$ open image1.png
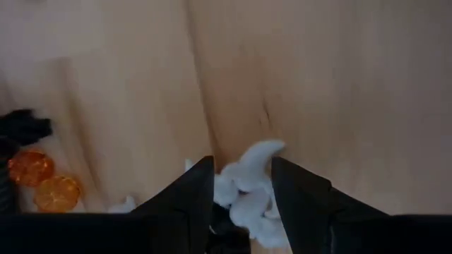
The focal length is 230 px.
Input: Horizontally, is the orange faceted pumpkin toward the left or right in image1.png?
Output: left
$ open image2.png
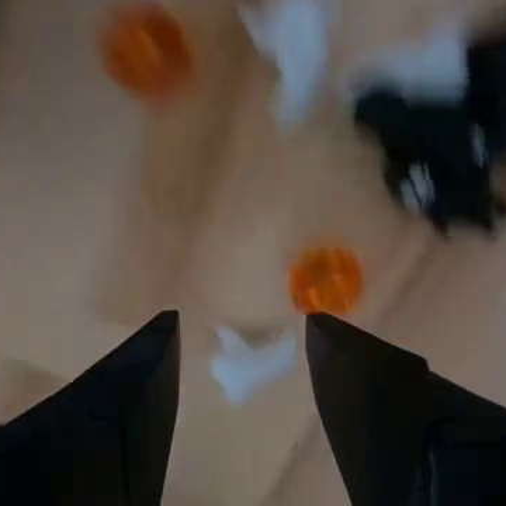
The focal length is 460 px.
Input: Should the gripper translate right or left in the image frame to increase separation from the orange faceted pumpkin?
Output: right
